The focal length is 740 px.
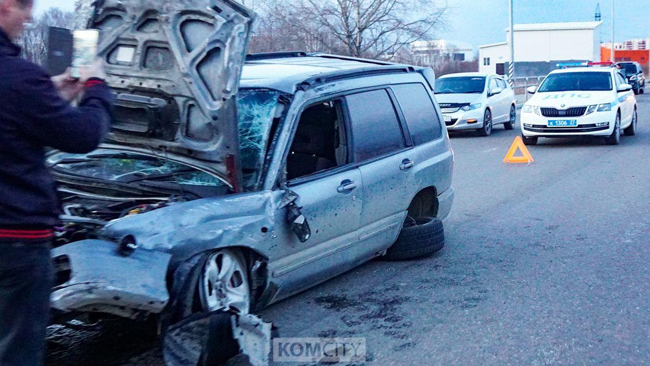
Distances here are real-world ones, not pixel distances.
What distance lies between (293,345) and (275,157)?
1.20 m

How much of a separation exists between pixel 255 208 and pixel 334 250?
3.21ft

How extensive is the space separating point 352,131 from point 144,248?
228cm

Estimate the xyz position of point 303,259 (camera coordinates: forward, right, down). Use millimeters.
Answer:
(4920, -146, 507)

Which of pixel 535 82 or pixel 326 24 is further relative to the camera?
pixel 535 82

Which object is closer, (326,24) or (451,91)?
(451,91)

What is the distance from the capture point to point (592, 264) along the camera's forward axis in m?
6.40

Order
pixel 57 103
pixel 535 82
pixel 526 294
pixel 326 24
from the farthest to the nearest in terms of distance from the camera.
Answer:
pixel 535 82
pixel 326 24
pixel 526 294
pixel 57 103

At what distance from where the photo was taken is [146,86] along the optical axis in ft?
15.0

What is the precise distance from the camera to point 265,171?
4.74 meters

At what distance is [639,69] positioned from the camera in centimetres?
4395

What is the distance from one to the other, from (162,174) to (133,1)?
44.1 inches

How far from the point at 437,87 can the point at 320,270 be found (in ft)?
54.0

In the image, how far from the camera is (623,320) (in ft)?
16.2

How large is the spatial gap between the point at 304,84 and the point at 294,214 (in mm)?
1014

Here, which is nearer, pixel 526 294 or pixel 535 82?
pixel 526 294

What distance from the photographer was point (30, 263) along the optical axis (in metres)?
2.58

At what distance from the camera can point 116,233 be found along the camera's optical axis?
384 cm

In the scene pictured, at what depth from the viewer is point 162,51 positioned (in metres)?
4.57

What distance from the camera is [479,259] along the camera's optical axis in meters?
6.66

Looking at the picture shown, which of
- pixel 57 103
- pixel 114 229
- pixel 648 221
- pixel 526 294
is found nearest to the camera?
pixel 57 103

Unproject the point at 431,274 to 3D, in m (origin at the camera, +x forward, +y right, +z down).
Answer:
(6.16, 0.88, 0.76)

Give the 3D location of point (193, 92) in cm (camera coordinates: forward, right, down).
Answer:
(437, -78, -53)
